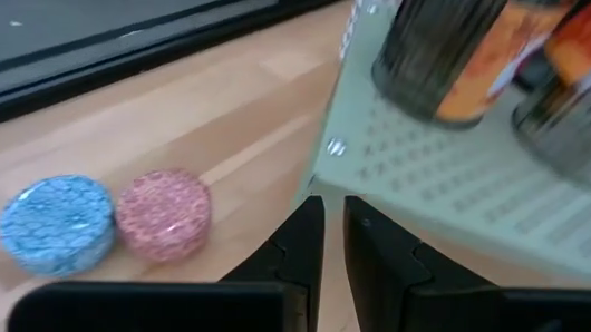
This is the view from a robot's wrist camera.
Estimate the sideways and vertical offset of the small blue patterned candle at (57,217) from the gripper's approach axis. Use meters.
left by 0.161 m, down by 0.062 m

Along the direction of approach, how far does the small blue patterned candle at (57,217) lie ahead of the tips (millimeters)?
99 mm

